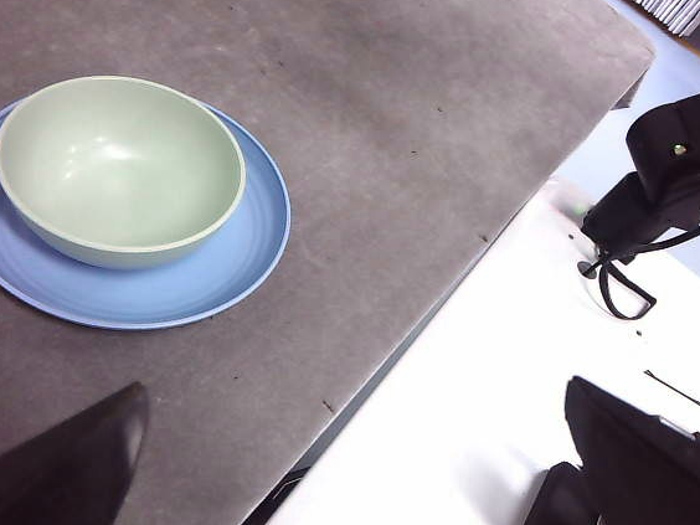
Along the viewing direction, how far away is the spot at pixel [417, 298] in meters?
0.435 metres

0.2 metres — is the spot at pixel [178, 117] closer than that to the camera?
No

how far the spot at pixel [221, 78] from the spot at pixel [178, 117]
I need it in meters.
0.117 metres

Looking at this photo, what's the depth of the spot at pixel [106, 300] in meters?
0.346 metres

What's the camera's distance to the spot at pixel [221, 78] in meters?
0.493 metres

What is the distance between the camera and the spot at pixel [161, 304] in meters?
0.357 metres

Tell me the distance from the viewpoint to the spot at pixel [529, 474]. I need it in meters.
0.388 metres

